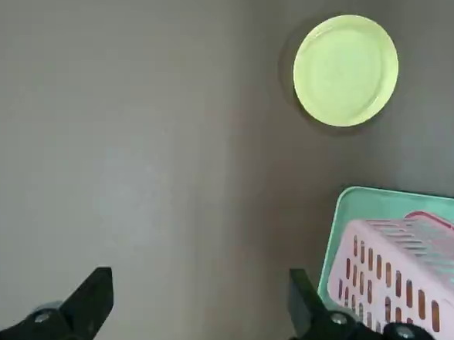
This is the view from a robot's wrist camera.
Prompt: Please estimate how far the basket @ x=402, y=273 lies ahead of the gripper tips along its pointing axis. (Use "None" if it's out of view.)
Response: 15 cm

